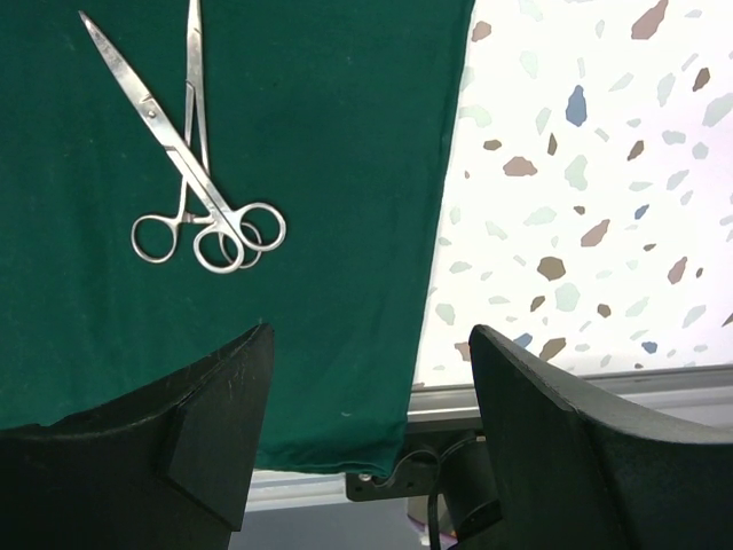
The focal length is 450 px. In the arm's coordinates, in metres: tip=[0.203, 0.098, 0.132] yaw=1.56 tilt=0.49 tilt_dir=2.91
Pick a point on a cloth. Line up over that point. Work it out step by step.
Cloth: at (332, 94)
Spot straight below the gripper: (349, 230)
Offset right in the image ≈ -0.007 m
Offset up in the image ≈ 0.073 m
Image right, in the arm's axes = (cos(yaw), sin(yaw)) = (cos(1.56), sin(1.56)) = (0.011, 1.000)
Image up, in the arm's axes = (-sin(yaw), cos(yaw)) = (-1.000, 0.011)
Move = offset right * image right + offset up * image up = -0.007 * (0.011, 1.000) + 0.073 * (-1.000, 0.011) = (-0.073, -0.006) m
Goal = tip + move = (0.203, 0.098) + (-0.073, -0.006) = (0.130, 0.092) m
Distance to move = sqrt((-0.073)^2 + (-0.006)^2) = 0.073 m
Lined up already (within 0.02 m)? 0.073 >= 0.02, so no
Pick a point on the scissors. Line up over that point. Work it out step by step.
Scissors: at (225, 222)
Spot straight below the gripper: (349, 230)
Offset right in the image ≈ -0.068 m
Offset up in the image ≈ 0.007 m
Image right, in the arm's axes = (cos(yaw), sin(yaw)) = (cos(1.56), sin(1.56)) = (0.011, 1.000)
Image up, in the arm's axes = (-sin(yaw), cos(yaw)) = (-1.000, 0.011)
Move = offset right * image right + offset up * image up = -0.068 * (0.011, 1.000) + 0.007 * (-1.000, 0.011) = (-0.008, -0.068) m
Goal = tip + move = (0.203, 0.098) + (-0.008, -0.068) = (0.195, 0.030) m
Distance to move = sqrt((-0.008)^2 + (-0.068)^2) = 0.068 m
Lined up already (within 0.02 m)? 0.068 >= 0.02, so no
